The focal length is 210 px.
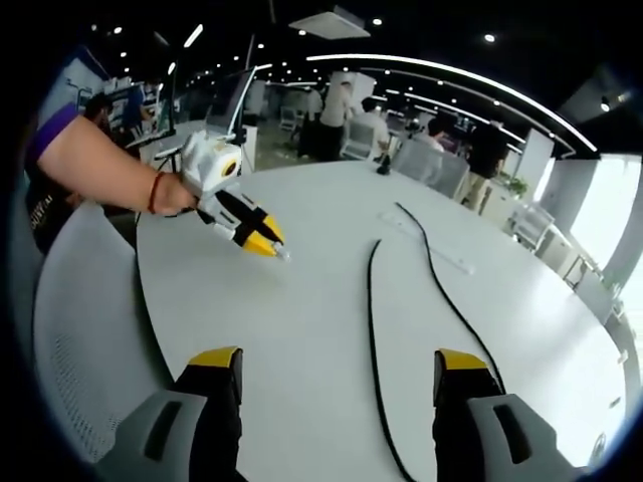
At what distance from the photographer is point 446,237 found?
575 millimetres

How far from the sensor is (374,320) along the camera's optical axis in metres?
0.299

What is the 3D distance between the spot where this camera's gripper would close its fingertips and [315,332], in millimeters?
152

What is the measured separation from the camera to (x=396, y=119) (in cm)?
348.3

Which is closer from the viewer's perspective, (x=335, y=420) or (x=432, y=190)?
(x=335, y=420)

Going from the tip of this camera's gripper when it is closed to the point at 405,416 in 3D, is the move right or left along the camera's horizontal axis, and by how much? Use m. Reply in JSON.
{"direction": "right", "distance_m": 0.085}

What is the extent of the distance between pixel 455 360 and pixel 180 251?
426 mm

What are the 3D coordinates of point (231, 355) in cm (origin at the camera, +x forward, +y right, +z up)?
(9.1, -5.1, -5.5)

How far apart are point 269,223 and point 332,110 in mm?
3557

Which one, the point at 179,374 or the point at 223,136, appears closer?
the point at 179,374

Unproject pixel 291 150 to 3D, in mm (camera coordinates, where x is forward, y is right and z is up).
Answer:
(3906, -797, 2015)

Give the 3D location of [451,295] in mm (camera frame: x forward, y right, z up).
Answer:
(372, 242, -93)

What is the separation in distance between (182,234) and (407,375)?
1.558ft

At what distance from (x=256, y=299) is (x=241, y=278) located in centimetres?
4.9

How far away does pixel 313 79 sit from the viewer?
383.8cm

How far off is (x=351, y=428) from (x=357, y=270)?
0.266 meters

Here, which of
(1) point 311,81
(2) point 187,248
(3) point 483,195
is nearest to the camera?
(2) point 187,248

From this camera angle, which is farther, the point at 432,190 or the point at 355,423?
the point at 432,190

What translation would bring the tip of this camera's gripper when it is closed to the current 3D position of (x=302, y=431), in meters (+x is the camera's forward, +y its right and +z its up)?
(0.034, -0.034, -0.128)

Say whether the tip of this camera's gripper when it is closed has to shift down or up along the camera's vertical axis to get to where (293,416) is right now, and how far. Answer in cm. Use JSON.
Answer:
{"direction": "down", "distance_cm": 11.6}

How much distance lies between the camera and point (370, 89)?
3810mm

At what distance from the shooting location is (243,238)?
0.865ft

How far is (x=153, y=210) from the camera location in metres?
0.224

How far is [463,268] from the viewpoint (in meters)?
0.459

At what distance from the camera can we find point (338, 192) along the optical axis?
66.7 cm

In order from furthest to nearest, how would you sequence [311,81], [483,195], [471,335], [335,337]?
[311,81] → [483,195] → [471,335] → [335,337]

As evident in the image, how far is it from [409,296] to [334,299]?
0.138 metres
